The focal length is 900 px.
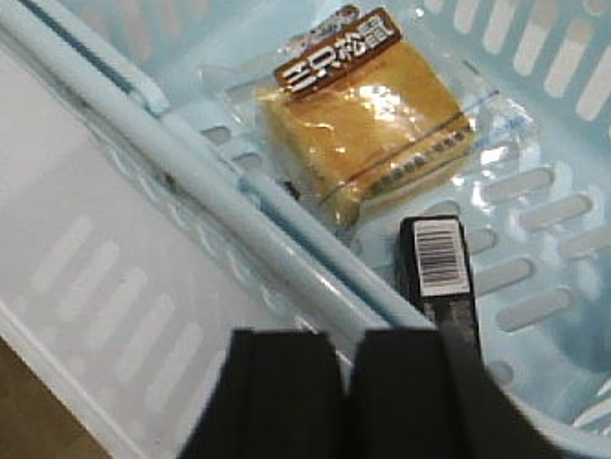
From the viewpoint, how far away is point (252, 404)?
9.6 centimetres

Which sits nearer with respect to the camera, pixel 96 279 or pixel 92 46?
pixel 92 46

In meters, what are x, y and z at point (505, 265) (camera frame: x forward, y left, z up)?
(0.419, -0.093, -0.016)

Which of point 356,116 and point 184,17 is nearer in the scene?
point 356,116

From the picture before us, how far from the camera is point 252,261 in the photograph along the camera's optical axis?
0.240 m

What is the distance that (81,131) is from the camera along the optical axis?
1.493 feet

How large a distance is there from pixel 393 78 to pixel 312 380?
32.1 cm

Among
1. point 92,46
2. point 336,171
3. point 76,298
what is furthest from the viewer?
point 76,298

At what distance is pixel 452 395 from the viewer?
0.313ft

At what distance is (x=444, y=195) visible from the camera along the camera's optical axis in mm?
434

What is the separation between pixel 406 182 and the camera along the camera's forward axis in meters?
0.402

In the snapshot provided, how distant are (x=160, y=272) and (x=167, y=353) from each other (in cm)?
3.9

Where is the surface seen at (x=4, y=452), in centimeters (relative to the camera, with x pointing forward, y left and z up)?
(117.4, 37.5, -27.5)

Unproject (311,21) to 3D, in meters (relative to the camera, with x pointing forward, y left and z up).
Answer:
(0.477, -0.003, 0.111)

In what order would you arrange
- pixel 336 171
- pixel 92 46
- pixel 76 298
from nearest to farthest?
pixel 92 46
pixel 336 171
pixel 76 298

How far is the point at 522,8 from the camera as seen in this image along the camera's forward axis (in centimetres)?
40.8

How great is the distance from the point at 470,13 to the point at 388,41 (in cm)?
5.5

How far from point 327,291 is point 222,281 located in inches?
8.02

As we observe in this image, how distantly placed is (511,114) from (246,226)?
0.255 metres

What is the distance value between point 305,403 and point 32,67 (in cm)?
19.9

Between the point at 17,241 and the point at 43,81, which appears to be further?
the point at 17,241

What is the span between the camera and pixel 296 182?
427 mm

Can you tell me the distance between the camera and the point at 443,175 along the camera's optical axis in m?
0.416
